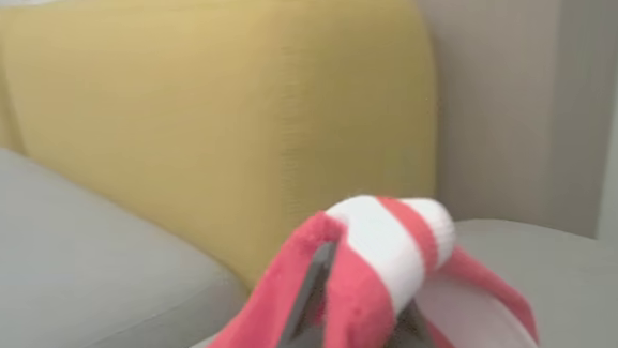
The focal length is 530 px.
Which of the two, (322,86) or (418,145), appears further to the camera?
(418,145)

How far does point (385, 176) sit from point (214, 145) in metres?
0.224

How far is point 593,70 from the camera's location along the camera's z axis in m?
0.734

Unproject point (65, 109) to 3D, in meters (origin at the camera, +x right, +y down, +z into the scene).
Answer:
(-0.481, -0.126, 1.085)

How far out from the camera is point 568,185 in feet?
2.476

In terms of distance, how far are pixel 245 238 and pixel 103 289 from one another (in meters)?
0.178

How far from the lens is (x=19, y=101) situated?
1.328m

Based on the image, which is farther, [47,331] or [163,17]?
[163,17]

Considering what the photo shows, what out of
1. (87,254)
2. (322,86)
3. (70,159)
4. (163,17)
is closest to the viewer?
(322,86)

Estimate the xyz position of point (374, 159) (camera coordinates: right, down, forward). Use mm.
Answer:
(85, -19, 673)

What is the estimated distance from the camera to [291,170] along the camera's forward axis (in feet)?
2.023

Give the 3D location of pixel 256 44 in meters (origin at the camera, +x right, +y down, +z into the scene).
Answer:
(-0.058, -0.145, 0.607)

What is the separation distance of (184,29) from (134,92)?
0.544ft

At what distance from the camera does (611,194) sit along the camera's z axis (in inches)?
34.00

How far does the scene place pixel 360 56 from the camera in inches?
24.94

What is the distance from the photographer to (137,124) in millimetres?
841

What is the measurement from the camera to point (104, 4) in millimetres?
944

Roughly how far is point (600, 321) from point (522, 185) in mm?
322

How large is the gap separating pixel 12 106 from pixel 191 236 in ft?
3.021

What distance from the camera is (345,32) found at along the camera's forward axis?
62.0cm

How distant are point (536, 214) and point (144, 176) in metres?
0.607

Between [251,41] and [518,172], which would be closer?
[251,41]

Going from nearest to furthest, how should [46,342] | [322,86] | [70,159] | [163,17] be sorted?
1. [46,342]
2. [322,86]
3. [163,17]
4. [70,159]
